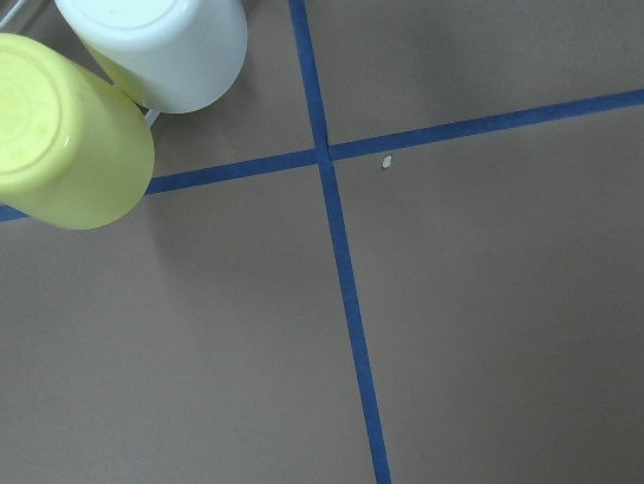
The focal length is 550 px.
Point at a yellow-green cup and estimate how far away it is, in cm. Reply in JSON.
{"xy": [30, 129], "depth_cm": 19.5}
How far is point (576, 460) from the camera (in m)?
0.370
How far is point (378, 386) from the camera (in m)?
0.364
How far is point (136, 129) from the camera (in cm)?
25.4
